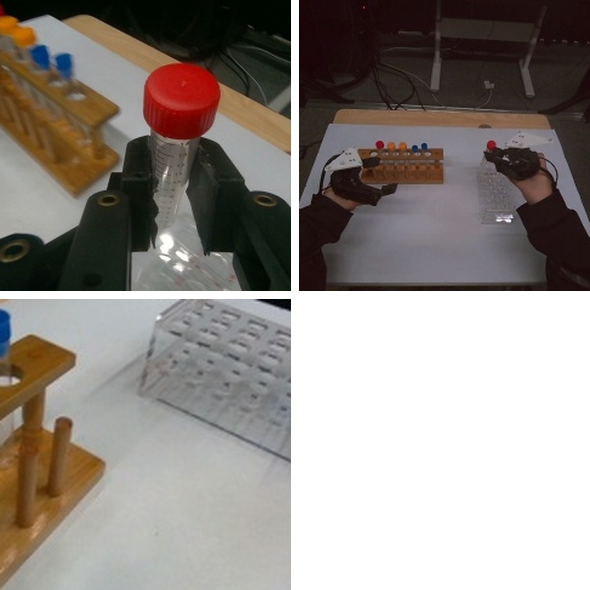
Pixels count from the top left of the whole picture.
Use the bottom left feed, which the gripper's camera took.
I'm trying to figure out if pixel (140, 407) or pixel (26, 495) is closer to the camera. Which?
pixel (26, 495)
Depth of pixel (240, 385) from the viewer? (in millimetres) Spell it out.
three hundred forty-four millimetres
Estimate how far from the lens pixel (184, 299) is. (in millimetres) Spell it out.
three hundred forty-one millimetres
